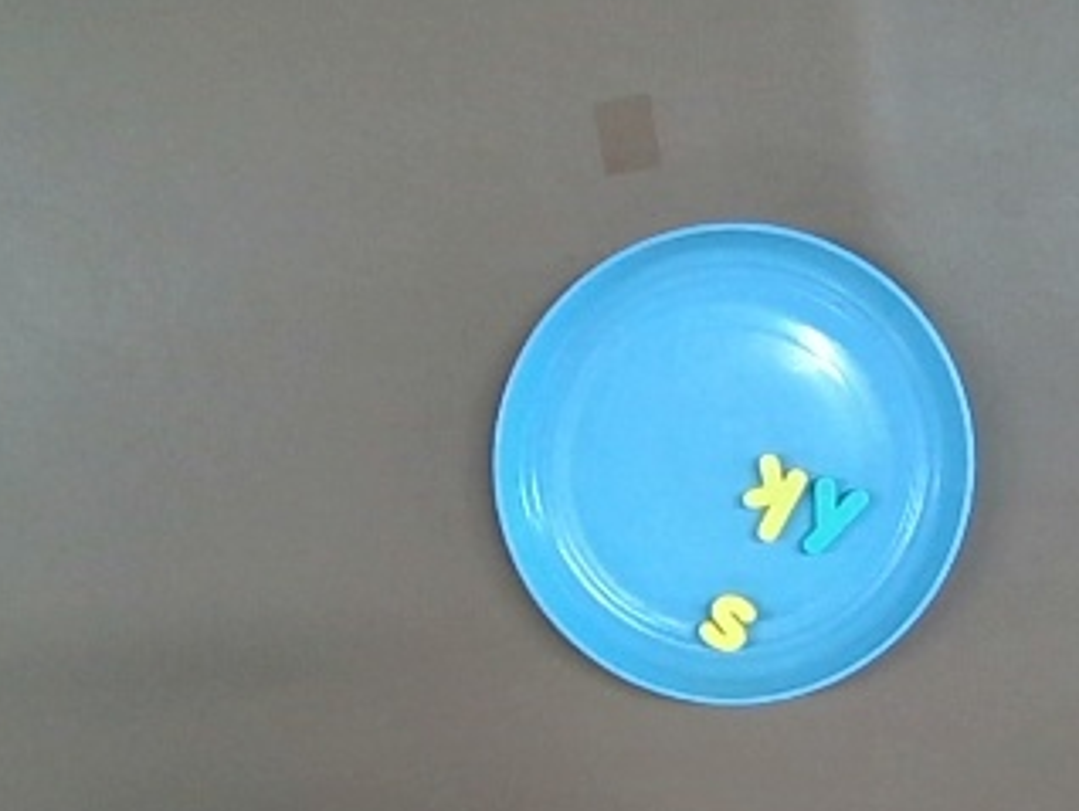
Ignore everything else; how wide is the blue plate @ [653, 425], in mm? 199
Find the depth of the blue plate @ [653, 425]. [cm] 55.6
